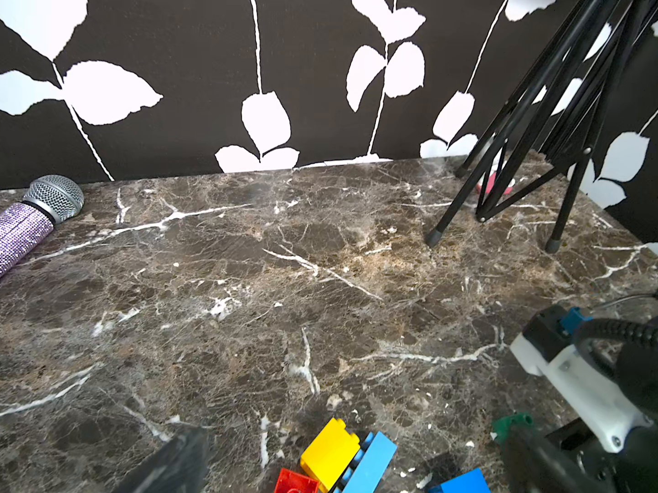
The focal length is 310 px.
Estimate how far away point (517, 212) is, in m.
0.55
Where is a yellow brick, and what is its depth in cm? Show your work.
Position in the image: (335, 446)
Endpoints: (313, 440), (346, 467)
Size in the image = sqrt((346 - 313)^2 + (467 - 440)^2) = 43 px
Physical size ≈ 3.2 cm
Distance from the camera = focal length * physical size / size in the image = 310 * 3.2 / 43 = 23.1 cm
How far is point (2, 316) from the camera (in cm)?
30.7
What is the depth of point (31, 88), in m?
0.37
